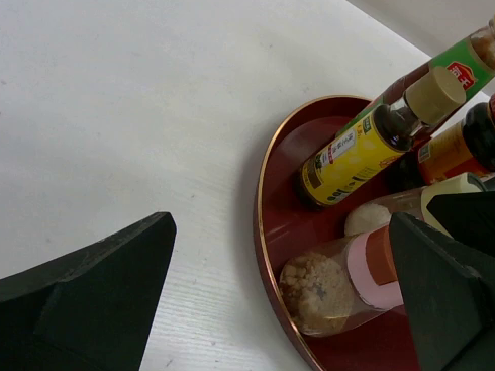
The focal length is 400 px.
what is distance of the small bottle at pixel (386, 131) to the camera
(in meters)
0.260 m
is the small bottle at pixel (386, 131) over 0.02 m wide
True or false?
true
